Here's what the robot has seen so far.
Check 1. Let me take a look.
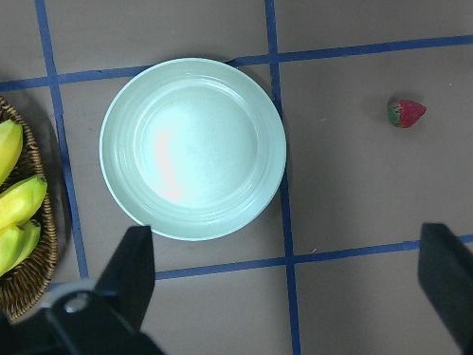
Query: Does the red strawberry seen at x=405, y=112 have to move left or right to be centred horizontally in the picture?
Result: Left
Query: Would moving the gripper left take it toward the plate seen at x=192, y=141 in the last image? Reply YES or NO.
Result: YES
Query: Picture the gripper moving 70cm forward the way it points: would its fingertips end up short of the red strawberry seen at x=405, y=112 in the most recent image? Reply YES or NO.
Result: NO
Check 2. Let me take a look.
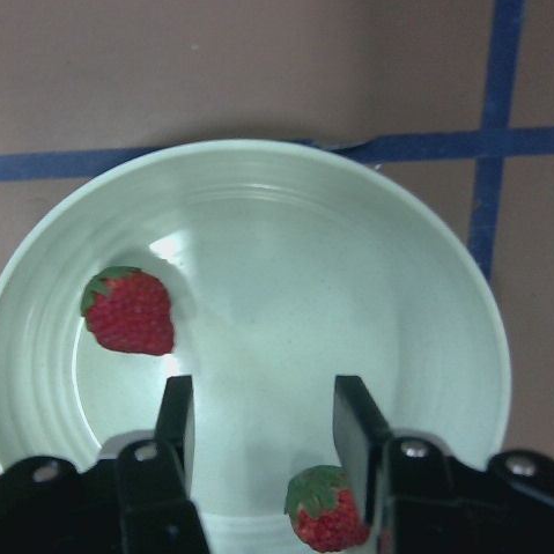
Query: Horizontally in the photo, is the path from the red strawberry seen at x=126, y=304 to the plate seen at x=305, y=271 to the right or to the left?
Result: Right
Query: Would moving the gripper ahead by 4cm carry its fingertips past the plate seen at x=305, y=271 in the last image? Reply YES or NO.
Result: NO
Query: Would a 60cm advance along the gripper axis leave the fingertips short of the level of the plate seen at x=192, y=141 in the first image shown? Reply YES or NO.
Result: NO
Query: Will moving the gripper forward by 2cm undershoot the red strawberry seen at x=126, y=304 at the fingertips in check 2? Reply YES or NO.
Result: YES
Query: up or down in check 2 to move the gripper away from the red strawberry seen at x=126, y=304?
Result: Down
